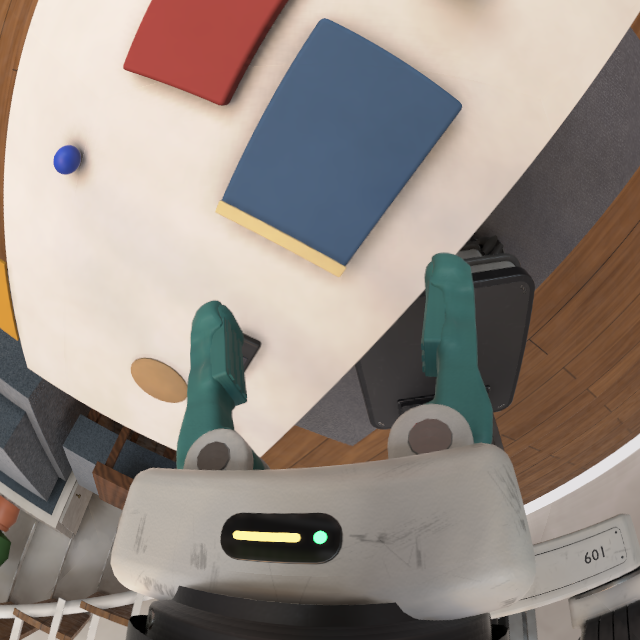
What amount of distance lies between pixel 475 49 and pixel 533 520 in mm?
3250

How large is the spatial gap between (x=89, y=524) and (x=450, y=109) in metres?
2.937

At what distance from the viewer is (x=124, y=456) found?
114.2 cm

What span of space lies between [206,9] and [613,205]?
1060 mm

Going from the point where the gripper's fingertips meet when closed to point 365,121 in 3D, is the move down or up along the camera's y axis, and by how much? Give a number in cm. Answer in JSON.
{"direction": "up", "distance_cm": 16.7}

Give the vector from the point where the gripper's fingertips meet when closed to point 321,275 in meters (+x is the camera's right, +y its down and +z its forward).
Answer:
(-0.001, -0.045, 0.261)

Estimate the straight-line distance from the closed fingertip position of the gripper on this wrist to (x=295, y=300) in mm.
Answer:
289

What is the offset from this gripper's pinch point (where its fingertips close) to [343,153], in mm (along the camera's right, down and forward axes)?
(19, -143, 147)

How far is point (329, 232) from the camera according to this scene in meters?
0.320

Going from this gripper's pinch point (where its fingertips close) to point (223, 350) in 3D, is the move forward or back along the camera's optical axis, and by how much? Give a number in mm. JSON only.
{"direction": "back", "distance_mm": 20}

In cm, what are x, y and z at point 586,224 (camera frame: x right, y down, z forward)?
(74.5, -26.7, 67.3)

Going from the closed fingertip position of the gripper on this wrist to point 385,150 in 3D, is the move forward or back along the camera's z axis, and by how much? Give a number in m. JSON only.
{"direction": "forward", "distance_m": 0.142}

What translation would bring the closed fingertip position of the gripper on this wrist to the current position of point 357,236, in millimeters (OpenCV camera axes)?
(35, -76, 198)

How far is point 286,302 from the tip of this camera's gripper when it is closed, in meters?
0.294

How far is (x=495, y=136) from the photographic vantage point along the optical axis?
262mm

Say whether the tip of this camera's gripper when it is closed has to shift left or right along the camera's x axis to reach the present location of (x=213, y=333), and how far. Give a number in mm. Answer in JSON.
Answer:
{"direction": "left", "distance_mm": 40}

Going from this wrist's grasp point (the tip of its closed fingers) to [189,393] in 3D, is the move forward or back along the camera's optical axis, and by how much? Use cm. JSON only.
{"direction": "back", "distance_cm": 3.0}

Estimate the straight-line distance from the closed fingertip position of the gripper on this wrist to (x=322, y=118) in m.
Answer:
0.213

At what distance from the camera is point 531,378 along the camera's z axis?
42.43 inches

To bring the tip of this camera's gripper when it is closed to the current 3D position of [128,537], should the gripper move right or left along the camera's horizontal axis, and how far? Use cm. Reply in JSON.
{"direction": "left", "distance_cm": 3.8}
